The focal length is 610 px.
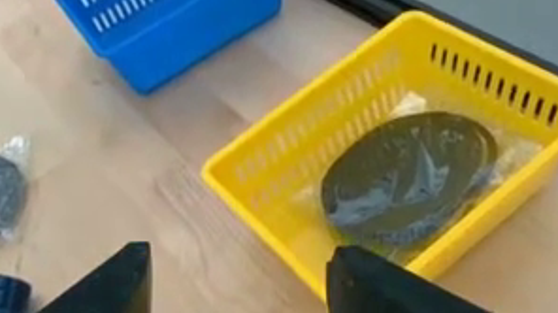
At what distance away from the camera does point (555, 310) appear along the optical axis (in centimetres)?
29.3

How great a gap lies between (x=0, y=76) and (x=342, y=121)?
307 mm

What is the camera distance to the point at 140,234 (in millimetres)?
361

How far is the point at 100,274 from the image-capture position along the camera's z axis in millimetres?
87

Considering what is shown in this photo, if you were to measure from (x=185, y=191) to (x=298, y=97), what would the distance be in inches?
3.89

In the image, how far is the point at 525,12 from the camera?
1.599 m

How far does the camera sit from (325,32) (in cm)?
44.1

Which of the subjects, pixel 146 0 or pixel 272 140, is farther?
pixel 146 0

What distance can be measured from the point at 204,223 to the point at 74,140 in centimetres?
13.1

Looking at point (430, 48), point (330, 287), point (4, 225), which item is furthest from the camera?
point (4, 225)

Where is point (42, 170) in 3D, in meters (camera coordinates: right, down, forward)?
(-0.166, 0.010, 0.410)

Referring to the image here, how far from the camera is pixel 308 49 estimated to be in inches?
17.06

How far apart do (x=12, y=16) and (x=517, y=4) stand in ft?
4.512

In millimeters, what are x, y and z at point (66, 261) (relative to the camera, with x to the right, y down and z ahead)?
(-130, 64, 358)

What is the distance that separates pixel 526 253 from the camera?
31.2cm

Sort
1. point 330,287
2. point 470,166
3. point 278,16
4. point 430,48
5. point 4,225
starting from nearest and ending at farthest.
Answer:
point 330,287 → point 470,166 → point 430,48 → point 4,225 → point 278,16

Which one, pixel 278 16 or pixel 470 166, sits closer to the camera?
pixel 470 166

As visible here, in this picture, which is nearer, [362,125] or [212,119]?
[362,125]

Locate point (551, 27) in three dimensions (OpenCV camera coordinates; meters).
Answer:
(0.624, -0.301, 1.550)

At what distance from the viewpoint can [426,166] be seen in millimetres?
330

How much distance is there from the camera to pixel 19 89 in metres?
0.474

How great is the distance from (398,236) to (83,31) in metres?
0.247
